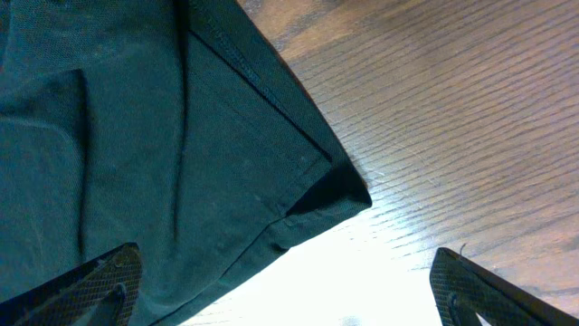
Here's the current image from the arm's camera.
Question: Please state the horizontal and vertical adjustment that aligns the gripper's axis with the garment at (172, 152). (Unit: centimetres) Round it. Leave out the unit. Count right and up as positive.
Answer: (-7, 0)

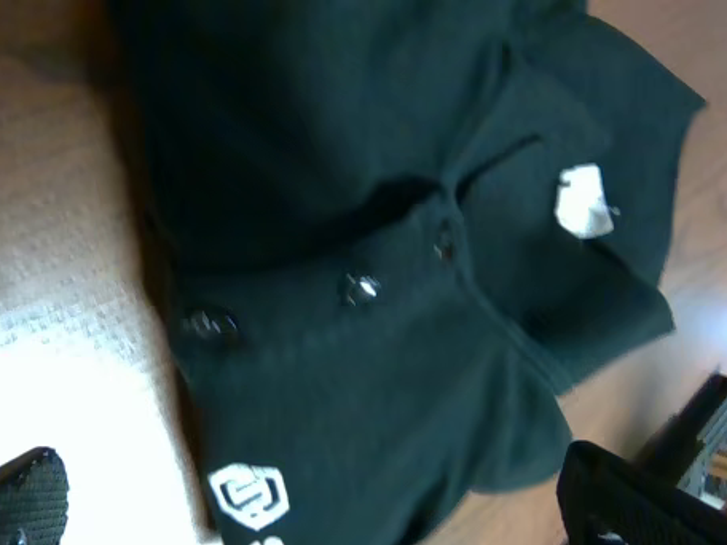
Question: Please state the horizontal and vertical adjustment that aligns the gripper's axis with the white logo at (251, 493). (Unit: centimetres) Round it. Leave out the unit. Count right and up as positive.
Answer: (-1, -5)

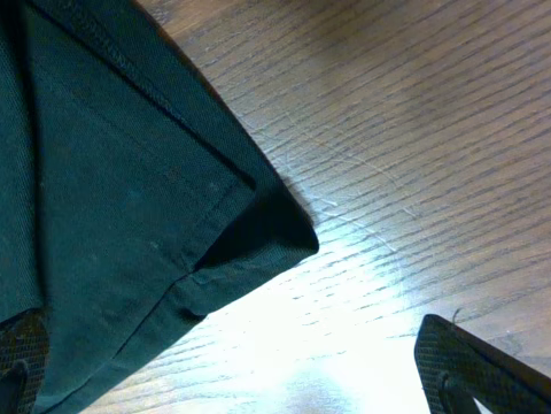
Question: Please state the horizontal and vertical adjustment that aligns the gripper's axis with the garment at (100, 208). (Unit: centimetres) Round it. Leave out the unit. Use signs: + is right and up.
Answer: (-6, 0)

